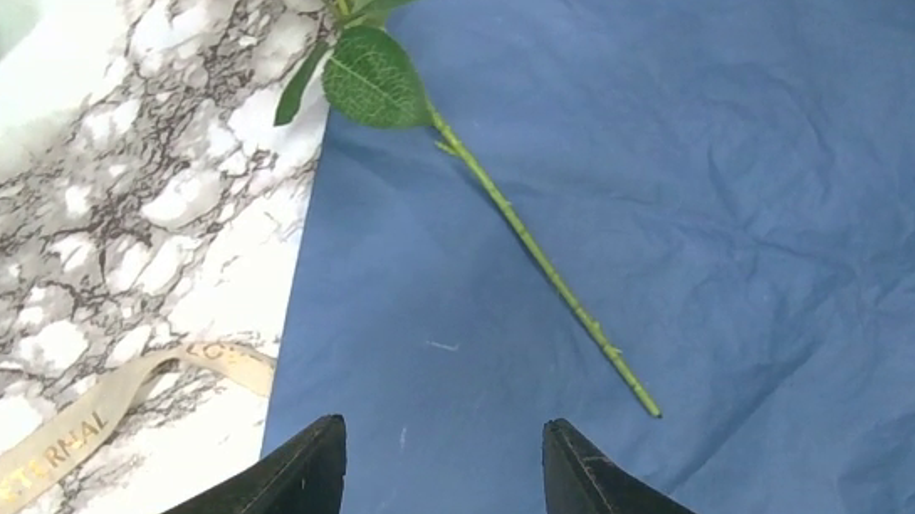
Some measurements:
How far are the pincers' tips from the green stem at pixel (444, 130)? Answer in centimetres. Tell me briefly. Right now, the green stem at pixel (444, 130) is 22.1cm from the gripper tips.
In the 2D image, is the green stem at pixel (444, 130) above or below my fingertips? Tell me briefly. In the 2D image, the green stem at pixel (444, 130) is above the fingertips.
